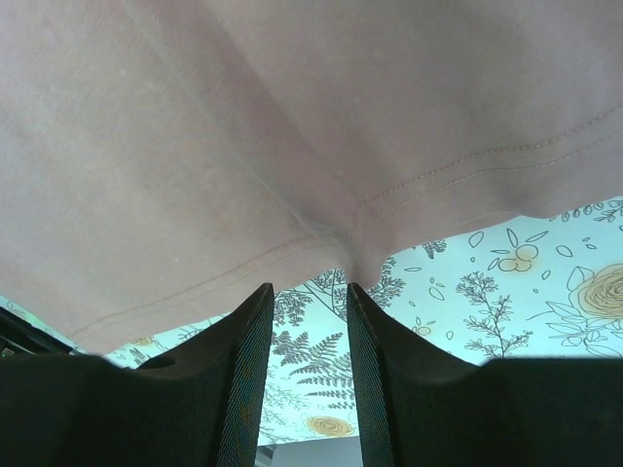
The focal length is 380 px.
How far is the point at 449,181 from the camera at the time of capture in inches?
5.62

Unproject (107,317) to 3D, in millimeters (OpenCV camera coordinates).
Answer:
(-136, 53, 252)

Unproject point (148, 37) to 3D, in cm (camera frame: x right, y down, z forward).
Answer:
(-5.3, -6.5, 12.3)

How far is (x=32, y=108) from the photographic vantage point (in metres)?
0.149

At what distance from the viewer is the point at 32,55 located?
0.134 m

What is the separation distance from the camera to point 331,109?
131 mm

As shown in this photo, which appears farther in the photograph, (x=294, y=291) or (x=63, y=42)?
(x=294, y=291)

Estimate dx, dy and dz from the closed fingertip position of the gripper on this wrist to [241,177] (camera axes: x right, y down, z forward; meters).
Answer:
(-0.027, -0.044, 0.008)

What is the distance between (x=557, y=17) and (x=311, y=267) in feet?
0.428

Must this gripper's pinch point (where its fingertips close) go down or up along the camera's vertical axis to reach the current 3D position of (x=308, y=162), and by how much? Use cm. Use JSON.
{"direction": "up", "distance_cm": 4.8}

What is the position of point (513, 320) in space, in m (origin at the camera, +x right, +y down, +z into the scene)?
(0.102, 0.042, 0.192)

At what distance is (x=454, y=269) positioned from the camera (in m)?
0.174

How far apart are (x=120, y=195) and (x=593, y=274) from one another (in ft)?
0.698

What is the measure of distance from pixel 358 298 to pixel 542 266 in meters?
0.097

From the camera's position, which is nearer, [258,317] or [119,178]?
[258,317]

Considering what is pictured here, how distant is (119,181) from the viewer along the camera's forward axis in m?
0.169

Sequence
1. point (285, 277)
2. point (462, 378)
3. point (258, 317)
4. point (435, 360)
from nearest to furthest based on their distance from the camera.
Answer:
1. point (462, 378)
2. point (435, 360)
3. point (258, 317)
4. point (285, 277)

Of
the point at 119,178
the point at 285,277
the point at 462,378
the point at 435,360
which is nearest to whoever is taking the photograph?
the point at 462,378

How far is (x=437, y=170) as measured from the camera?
0.463 feet

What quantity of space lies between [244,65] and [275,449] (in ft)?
1.358

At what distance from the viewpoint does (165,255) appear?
0.652 feet

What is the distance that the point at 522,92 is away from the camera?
0.384 feet

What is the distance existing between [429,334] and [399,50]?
0.150 m

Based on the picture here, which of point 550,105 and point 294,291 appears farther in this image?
point 294,291

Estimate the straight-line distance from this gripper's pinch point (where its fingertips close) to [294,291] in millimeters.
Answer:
55

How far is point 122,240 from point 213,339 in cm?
13.4

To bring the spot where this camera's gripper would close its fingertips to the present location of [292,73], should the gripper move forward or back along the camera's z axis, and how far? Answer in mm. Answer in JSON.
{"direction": "back", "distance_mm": 26}
